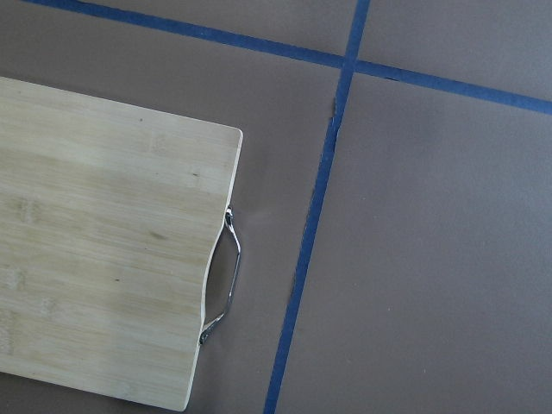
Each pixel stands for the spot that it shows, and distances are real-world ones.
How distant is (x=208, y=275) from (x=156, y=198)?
0.078 meters

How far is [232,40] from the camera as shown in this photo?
329 mm

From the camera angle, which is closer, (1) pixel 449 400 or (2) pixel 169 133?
(2) pixel 169 133

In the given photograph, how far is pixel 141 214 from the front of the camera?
32.6cm

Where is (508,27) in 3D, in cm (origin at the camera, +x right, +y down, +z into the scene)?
(19.0, -14.7, 32.6)

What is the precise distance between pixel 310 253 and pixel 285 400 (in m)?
0.131

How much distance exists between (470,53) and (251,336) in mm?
300

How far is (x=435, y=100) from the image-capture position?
1.083 ft

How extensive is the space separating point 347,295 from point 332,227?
6.0 cm

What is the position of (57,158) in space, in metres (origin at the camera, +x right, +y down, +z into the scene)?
(-0.179, -0.039, 0.325)

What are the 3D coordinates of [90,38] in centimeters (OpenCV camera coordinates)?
(-15.5, -13.9, 33.1)

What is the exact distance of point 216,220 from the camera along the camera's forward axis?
326 millimetres

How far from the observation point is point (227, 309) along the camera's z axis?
13.47 inches

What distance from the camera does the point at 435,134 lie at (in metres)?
0.332

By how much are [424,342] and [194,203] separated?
0.229 m

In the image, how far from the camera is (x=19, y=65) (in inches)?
13.09

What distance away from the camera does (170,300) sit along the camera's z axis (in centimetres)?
33.1

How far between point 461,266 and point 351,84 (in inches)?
7.10

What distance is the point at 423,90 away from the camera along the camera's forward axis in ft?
1.082

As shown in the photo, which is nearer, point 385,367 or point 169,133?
point 169,133
